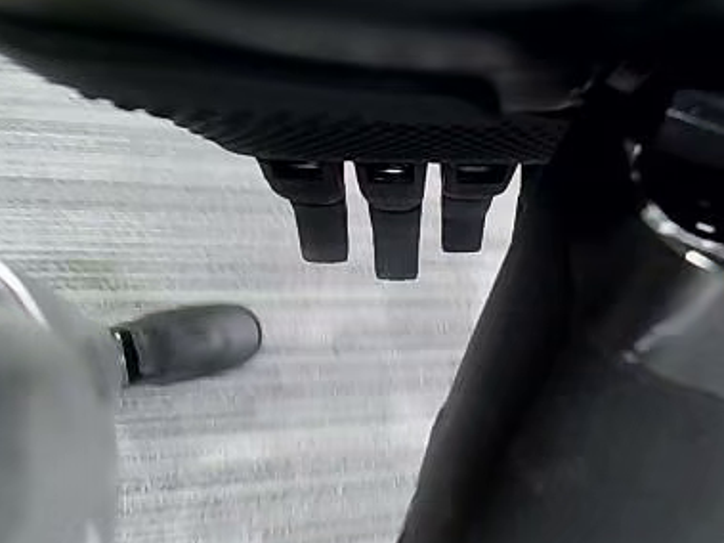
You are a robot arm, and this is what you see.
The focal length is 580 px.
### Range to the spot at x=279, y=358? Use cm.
59cm from the camera.

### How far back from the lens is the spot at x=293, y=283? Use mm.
That's 589mm.

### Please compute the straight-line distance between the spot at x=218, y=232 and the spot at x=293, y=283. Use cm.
It's about 9cm.

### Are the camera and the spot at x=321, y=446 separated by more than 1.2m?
Nope

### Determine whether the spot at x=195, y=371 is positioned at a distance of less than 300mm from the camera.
Nope

